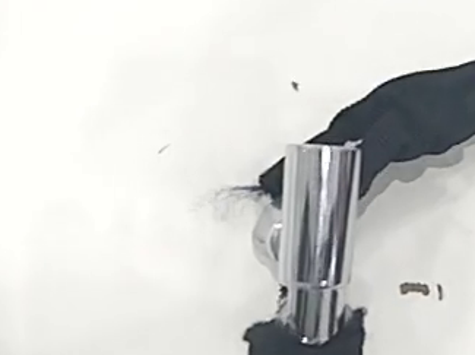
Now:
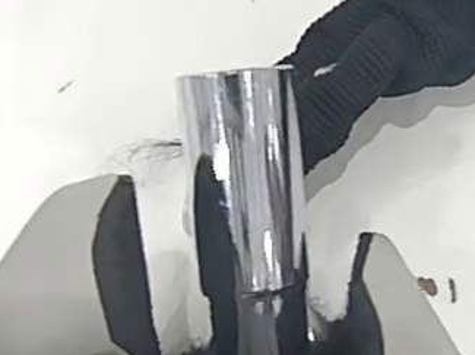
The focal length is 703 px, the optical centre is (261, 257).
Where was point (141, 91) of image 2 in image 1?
[221, 152]
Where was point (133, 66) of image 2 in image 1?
[213, 135]
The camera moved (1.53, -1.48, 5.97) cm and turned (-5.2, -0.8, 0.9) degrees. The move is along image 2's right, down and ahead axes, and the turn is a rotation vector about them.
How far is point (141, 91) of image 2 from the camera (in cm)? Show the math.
In image 1: (221, 152)
Lens distortion: small
With the camera's turn undone = (221, 152) rotated by (5.2, 0.8, -0.9) degrees = (228, 86)
Parallax in x = 228 - 141 = 87 px
Pixels from centre = 228 - 261 = -33 px
Depth = (focal length · move right - pixels from centre · move ahead) / parallax = (703 · 1.53 - (-33) · 5.97) / 87 = (1075.59 - (-197.01)) / 87 = 1272.6 / 87 = 14.6 cm
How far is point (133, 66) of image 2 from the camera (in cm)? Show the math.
In image 1: (213, 135)
Lens distortion: small
With the camera's turn undone = (213, 135) rotated by (5.2, 0.8, -0.9) degrees = (220, 69)
Parallax in x = 220 - 133 = 87 px
Pixels from centre = 220 - 261 = -41 px
Depth = (focal length · move right - pixels from centre · move ahead) / parallax = (703 · 1.53 - (-41) · 5.97) / 87 = (1075.59 - (-244.77)) / 87 = 1320.36 / 87 = 15.2 cm
